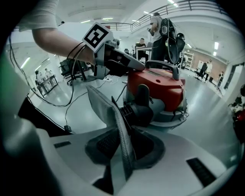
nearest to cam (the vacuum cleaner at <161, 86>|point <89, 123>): vacuum cleaner at <161, 86>
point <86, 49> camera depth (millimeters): 136
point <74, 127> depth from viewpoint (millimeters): 472
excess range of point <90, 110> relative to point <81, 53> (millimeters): 503
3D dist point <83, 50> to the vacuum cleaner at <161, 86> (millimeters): 257
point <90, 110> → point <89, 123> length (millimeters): 175
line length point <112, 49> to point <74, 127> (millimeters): 768
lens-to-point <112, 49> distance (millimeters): 124
